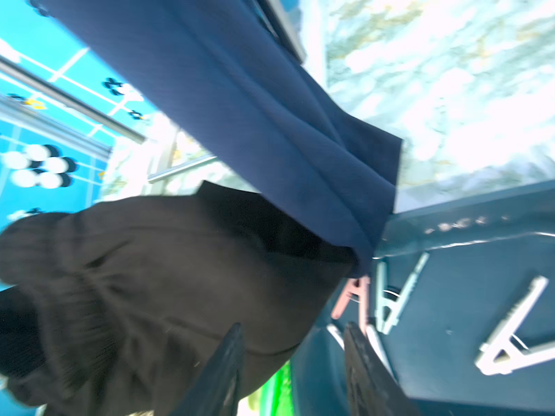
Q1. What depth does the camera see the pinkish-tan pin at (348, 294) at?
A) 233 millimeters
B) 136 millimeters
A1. A

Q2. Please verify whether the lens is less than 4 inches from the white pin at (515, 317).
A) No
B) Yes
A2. A

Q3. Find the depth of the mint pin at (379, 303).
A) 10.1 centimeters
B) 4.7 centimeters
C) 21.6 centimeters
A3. C

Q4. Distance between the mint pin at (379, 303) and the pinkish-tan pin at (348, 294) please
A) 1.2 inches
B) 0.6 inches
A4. A

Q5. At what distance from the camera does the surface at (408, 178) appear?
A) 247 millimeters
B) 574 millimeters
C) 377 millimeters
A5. A

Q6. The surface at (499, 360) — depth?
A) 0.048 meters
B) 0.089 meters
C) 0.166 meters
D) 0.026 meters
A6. C

